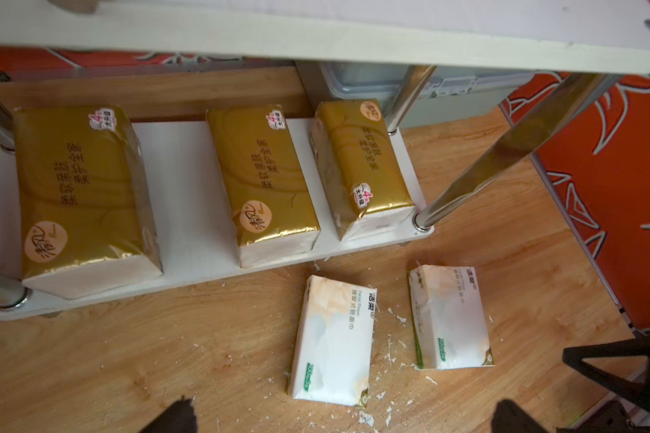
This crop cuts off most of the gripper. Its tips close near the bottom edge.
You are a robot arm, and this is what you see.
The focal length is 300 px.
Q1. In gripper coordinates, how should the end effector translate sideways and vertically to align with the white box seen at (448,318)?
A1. right 14.9 centimetres, then down 17.7 centimetres

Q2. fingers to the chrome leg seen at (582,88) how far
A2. 26.4 centimetres

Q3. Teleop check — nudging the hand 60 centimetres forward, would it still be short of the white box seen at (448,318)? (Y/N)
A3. N

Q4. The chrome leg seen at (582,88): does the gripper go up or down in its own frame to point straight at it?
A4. up

